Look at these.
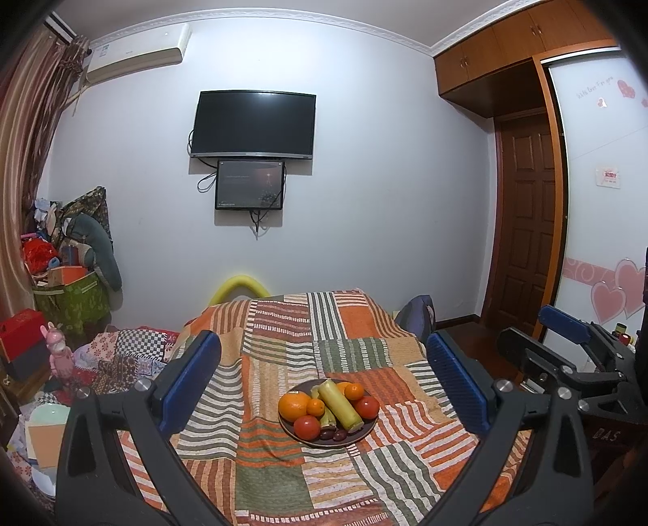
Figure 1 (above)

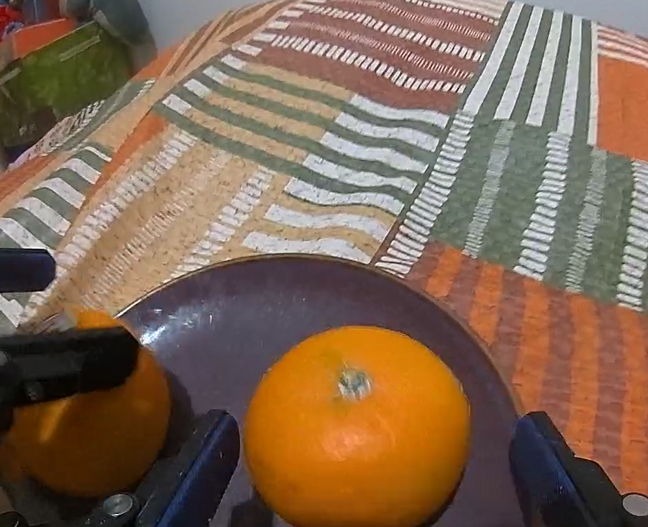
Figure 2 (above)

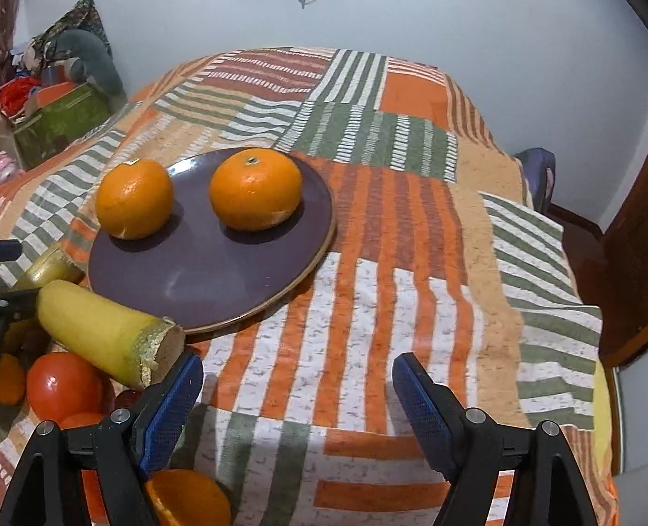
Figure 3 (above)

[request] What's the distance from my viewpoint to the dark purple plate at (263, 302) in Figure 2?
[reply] 0.6 feet
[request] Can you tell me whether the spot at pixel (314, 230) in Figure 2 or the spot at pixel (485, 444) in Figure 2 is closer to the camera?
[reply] the spot at pixel (485, 444) in Figure 2
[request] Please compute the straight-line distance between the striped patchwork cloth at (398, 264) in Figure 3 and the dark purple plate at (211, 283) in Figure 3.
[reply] 0.4 feet
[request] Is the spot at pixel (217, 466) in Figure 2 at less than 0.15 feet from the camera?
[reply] no
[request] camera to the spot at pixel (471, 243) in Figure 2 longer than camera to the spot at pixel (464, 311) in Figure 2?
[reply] yes
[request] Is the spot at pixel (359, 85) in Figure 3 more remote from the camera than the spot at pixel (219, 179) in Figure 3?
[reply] yes
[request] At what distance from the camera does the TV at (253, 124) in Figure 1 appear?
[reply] 4.0 feet
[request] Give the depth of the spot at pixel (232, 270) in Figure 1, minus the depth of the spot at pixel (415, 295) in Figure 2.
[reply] 4.2 feet
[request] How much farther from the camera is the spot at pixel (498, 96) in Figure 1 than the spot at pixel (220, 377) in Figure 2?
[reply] 3.6 feet
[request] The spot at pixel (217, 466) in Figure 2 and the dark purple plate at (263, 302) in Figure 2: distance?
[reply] 0.3 feet
